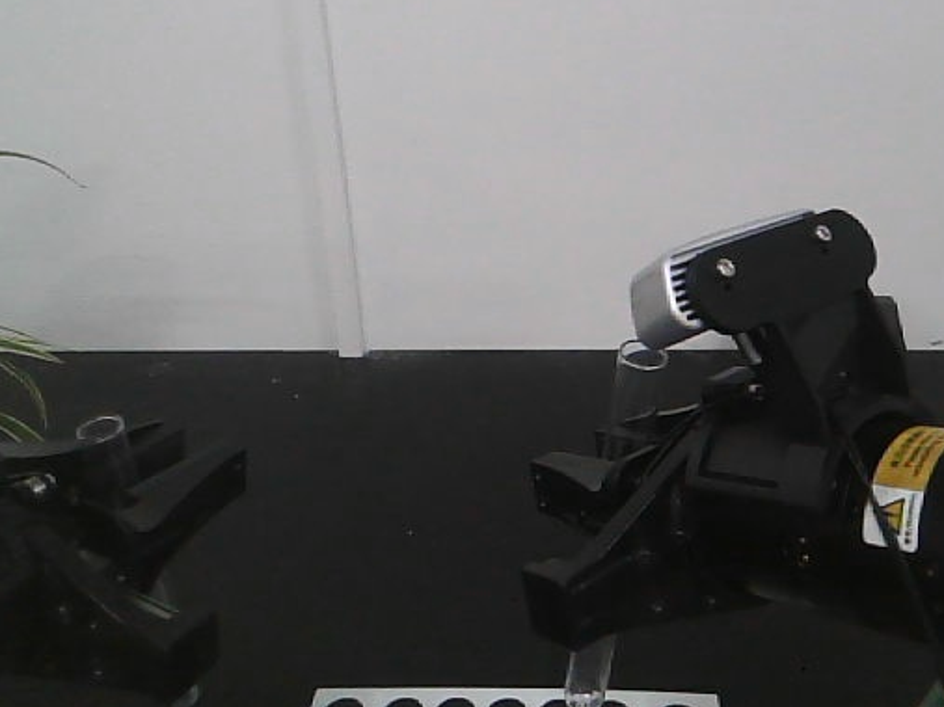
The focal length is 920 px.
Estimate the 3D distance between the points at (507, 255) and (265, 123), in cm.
27.4
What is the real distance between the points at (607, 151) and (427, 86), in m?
0.188
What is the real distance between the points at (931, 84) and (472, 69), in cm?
44.6
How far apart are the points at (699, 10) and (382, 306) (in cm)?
44.9
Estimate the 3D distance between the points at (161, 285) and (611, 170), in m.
0.502
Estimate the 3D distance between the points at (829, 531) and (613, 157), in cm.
69.7
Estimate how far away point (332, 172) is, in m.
0.905
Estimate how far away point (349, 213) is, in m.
0.925
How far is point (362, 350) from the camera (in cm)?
99.5
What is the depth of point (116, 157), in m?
0.920
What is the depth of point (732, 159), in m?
0.913
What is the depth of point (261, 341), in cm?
101.0
